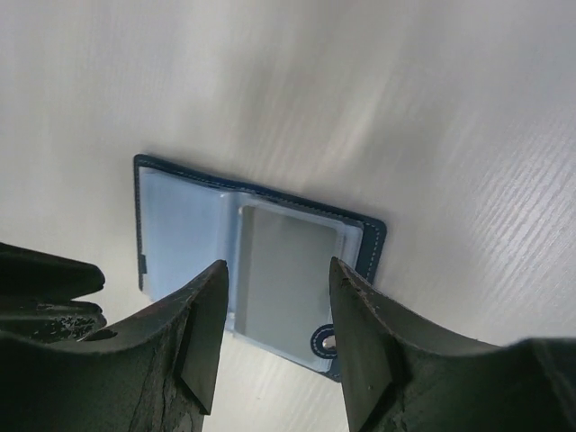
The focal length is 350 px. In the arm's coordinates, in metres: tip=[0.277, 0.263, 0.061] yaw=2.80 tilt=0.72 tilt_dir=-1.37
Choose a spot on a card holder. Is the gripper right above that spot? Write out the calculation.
Card holder: at (276, 238)
Going straight down, the gripper lands at: (310, 240)
Gap right in the picture ≈ -0.020 m
Gap up in the picture ≈ -0.002 m
Picture right, in the arm's axes = (cos(yaw), sin(yaw)) = (cos(2.80), sin(2.80)) = (-0.942, 0.335)
Picture up, in the arm's axes = (-sin(yaw), cos(yaw)) = (-0.335, -0.942)
Move = gap right * picture right + gap up * picture up = -0.020 * (-0.942, 0.335) + (-0.002) * (-0.335, -0.942) = (0.020, -0.005) m
Target = tip + move = (0.277, 0.263) + (0.020, -0.005) = (0.297, 0.258) m
Distance to move = sqrt(0.020^2 + (-0.005)^2) = 0.021 m
Lined up (within 0.02 m)? 0.021 >= 0.02, so no
